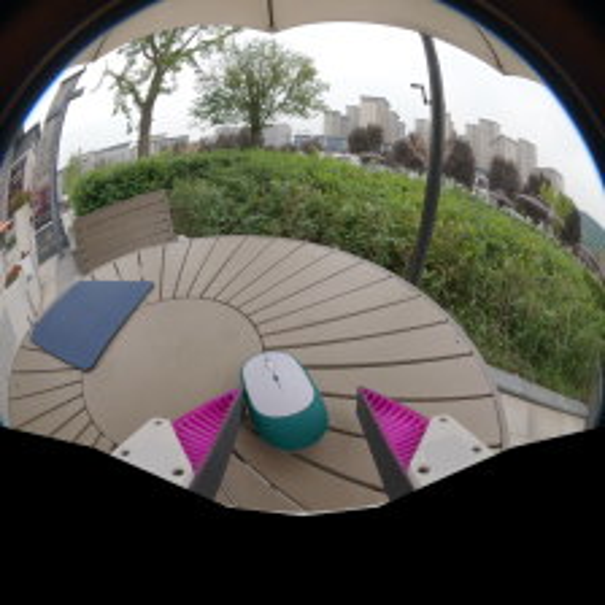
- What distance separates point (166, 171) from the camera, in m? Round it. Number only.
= 2.53
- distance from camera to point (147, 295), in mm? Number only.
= 320
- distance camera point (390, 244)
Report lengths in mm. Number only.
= 1378
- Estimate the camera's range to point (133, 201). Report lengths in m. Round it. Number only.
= 0.74
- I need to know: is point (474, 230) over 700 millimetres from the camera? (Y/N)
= Y.
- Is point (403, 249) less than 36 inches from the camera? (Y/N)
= N.
